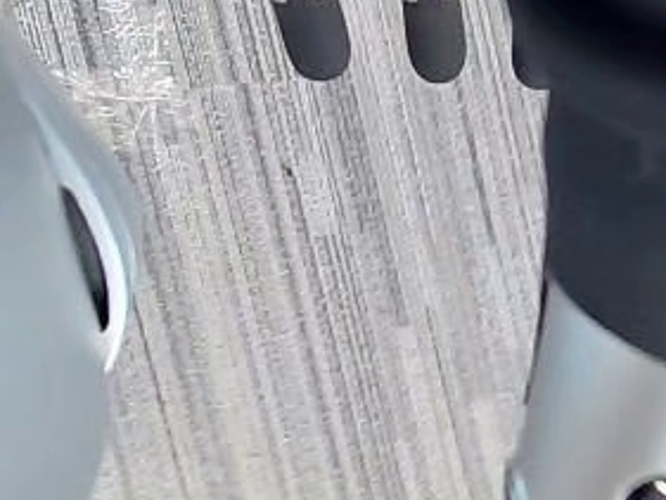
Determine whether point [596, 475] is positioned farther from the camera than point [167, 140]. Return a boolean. false
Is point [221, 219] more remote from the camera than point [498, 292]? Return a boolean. false
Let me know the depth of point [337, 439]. 27.0 inches
